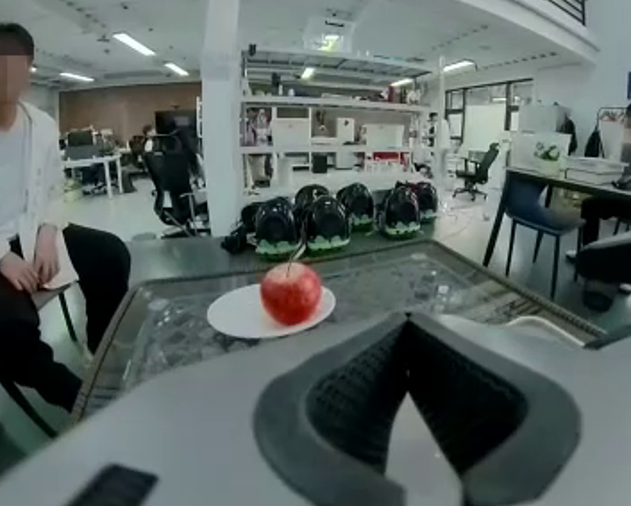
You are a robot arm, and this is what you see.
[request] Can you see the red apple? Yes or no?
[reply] yes
